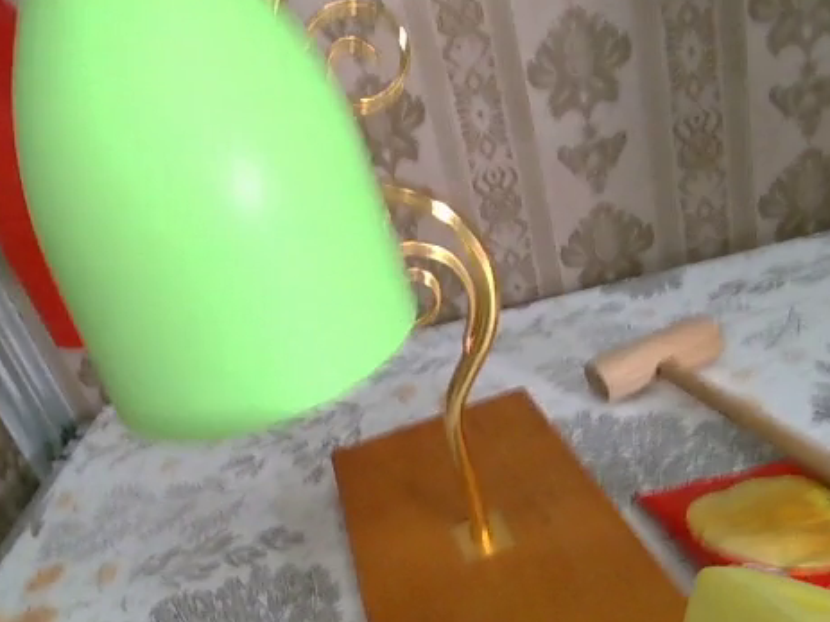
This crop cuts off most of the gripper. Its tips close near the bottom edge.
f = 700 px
With respect to the fingers, the mallet is located on the right.
Taken left-right from the claw, the red packet is located 17.6 cm right.
In the pointing direction, the distance still to close between the jaws and the mallet is 27.9 cm.
The camera sees the red packet at a depth of 26.6 cm.
